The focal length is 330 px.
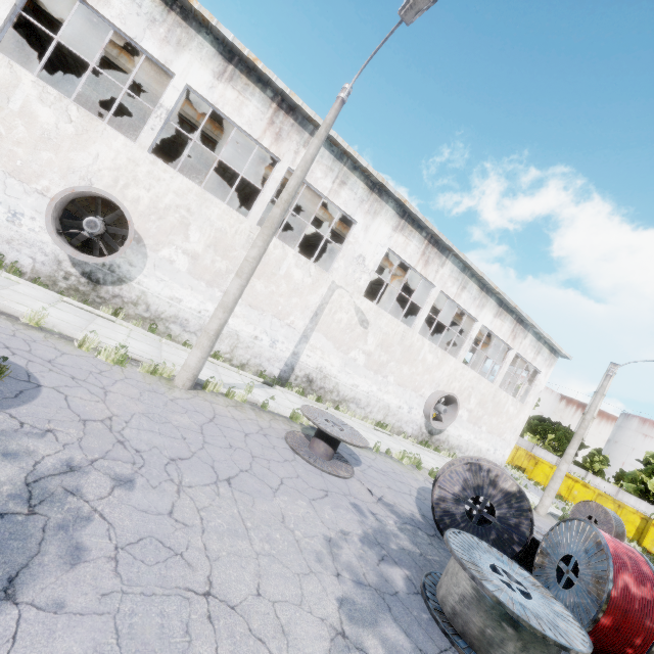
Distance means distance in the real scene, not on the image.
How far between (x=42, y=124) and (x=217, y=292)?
6.80m

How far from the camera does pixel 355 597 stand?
14.1 ft

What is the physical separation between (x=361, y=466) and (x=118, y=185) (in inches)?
458

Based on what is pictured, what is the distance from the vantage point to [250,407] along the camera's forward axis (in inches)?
377

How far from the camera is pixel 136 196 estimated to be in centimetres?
1078

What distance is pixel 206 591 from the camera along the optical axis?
328 centimetres

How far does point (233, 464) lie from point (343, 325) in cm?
994

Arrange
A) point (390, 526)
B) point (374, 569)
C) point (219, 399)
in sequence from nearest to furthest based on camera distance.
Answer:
point (374, 569) < point (390, 526) < point (219, 399)

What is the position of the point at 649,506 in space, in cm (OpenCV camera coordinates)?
(3098, 1723, 3142)

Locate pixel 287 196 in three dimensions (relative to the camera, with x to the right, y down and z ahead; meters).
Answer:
(-1.02, -3.36, 8.44)

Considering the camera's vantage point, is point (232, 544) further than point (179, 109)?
No

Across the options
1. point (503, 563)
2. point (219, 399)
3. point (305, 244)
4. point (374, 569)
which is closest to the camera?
point (374, 569)

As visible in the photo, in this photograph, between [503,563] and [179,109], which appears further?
[179,109]

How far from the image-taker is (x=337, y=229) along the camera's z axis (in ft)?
56.7

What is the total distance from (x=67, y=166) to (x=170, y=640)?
40.2 ft

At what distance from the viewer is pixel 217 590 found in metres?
3.35

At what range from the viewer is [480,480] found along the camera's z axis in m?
7.46

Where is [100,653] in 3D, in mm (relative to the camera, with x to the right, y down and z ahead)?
(-1644, 2371, 2375)

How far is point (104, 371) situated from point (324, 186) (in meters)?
10.5

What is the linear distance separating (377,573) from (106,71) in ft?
84.4

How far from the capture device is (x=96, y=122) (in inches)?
393

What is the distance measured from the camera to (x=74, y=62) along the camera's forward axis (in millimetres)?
19203

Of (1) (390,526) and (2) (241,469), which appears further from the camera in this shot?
(1) (390,526)
